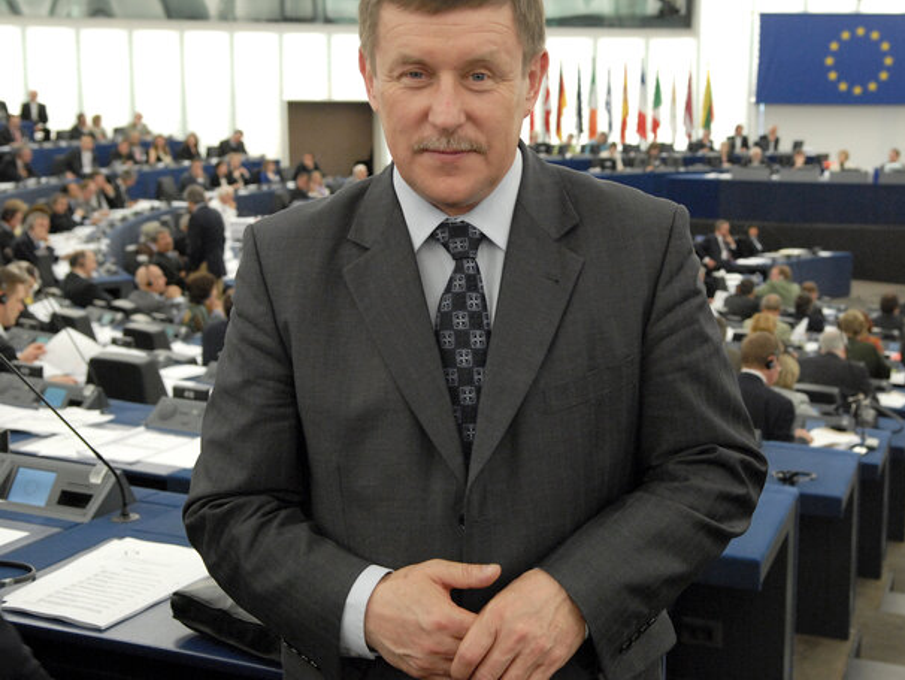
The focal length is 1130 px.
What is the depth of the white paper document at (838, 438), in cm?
590.2
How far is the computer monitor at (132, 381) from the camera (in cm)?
503.5
